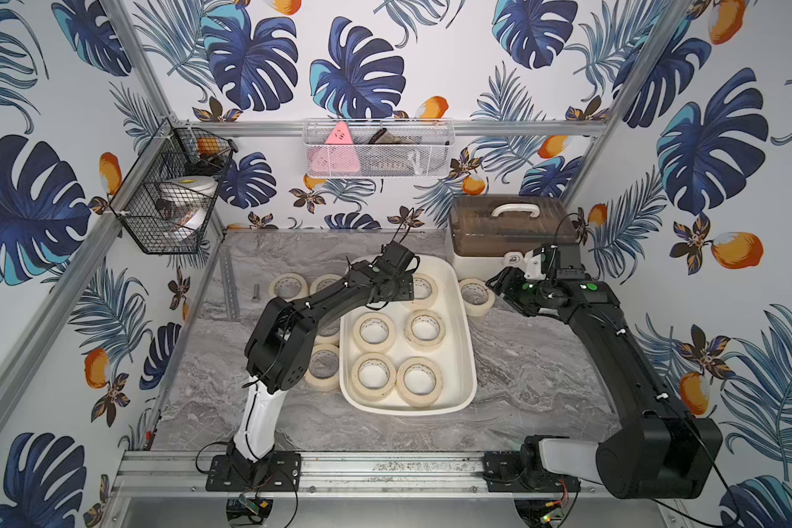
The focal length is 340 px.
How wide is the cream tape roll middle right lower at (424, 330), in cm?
11.0
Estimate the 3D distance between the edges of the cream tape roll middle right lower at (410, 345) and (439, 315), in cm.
12.0
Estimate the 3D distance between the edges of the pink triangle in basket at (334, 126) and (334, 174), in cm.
12.4
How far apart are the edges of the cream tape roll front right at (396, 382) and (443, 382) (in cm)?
11.8
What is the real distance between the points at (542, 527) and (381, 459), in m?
0.358
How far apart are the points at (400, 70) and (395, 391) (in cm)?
79.9
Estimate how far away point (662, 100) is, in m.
0.794
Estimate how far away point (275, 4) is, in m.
0.741
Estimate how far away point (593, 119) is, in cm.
94.9
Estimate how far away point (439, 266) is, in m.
1.026
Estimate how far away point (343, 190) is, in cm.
114.0
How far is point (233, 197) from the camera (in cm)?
116.7
